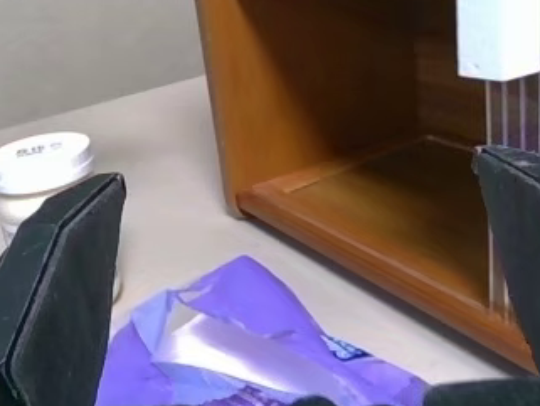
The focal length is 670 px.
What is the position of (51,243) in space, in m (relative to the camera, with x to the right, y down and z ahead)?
(-0.027, 0.005, 0.082)

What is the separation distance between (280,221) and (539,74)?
0.634 ft

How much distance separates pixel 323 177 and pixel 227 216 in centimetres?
7.0

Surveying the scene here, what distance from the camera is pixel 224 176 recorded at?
439mm

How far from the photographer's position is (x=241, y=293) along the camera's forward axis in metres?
0.236

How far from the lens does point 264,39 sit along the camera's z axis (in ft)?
1.362

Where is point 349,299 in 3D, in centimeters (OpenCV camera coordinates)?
(3.9, 4.7, 34.0)

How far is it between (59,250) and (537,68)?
197 mm

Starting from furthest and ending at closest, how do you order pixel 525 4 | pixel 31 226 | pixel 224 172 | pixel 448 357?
pixel 224 172
pixel 448 357
pixel 525 4
pixel 31 226

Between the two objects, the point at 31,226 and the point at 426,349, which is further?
the point at 426,349

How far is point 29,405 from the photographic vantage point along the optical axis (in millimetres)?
69

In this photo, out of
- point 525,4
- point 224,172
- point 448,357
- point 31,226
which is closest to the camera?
point 31,226

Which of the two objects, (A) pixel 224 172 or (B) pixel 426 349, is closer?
(B) pixel 426 349

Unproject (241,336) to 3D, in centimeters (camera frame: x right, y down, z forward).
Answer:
(-0.9, 4.1, 21.2)

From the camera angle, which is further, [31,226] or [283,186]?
[283,186]

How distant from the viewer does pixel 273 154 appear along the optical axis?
17.45 inches

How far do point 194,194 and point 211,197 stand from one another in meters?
0.017

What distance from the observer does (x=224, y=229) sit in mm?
430

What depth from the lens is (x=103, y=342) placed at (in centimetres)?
9.5

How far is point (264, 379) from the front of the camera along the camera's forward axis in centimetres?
19.4

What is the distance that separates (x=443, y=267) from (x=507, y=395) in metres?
0.271

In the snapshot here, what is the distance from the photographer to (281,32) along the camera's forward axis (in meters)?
0.421

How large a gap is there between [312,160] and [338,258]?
11.7 cm
